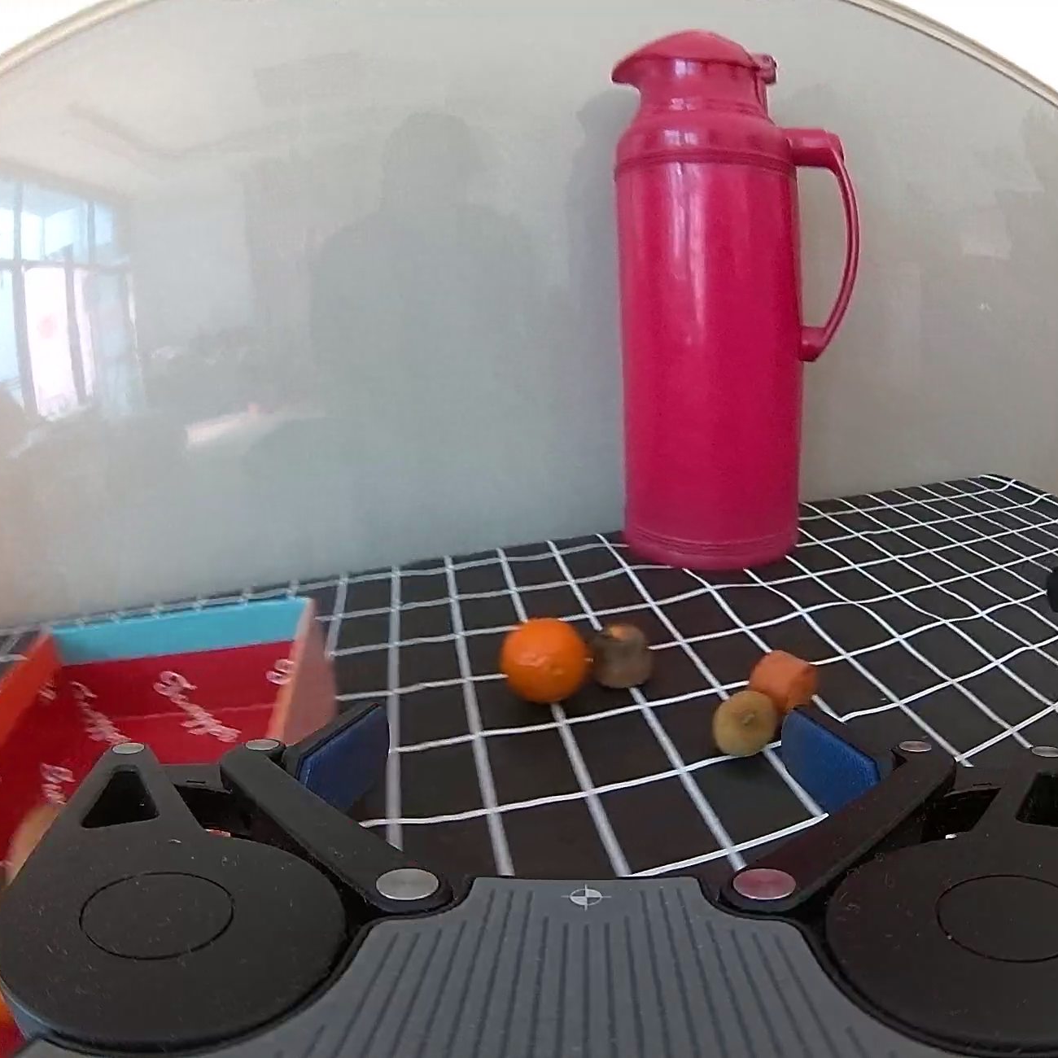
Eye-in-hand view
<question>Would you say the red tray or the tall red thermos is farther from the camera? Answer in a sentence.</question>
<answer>That would be the tall red thermos.</answer>
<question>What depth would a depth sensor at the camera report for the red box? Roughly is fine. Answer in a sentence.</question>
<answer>That's 0.25 metres.</answer>
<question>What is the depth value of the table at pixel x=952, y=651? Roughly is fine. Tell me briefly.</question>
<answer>Approximately 0.30 metres.</answer>
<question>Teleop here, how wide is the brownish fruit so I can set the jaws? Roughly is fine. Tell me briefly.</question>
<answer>Around 0.03 metres across.</answer>
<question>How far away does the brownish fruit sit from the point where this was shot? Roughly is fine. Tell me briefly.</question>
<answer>Looks like 0.29 metres.</answer>
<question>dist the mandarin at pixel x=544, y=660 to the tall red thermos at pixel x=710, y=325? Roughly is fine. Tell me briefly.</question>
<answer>About 0.23 metres.</answer>
